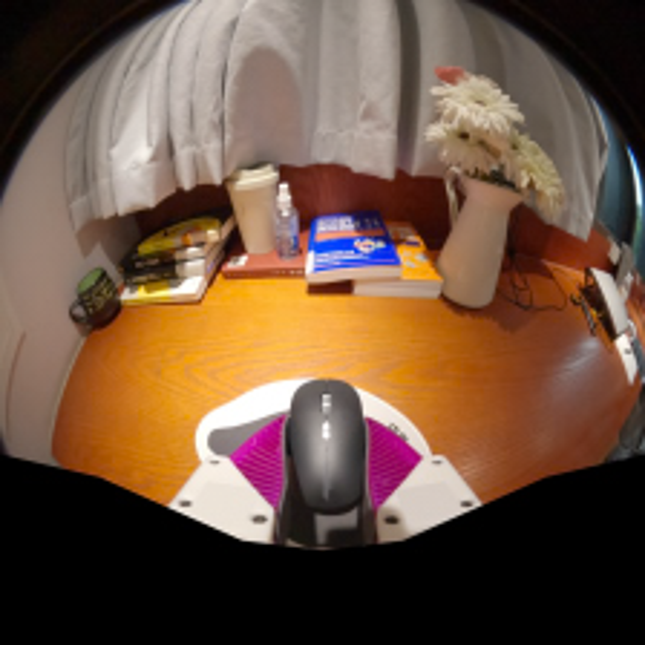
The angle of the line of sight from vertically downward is 43°.
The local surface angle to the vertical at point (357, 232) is 84°.
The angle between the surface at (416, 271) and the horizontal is 2°.
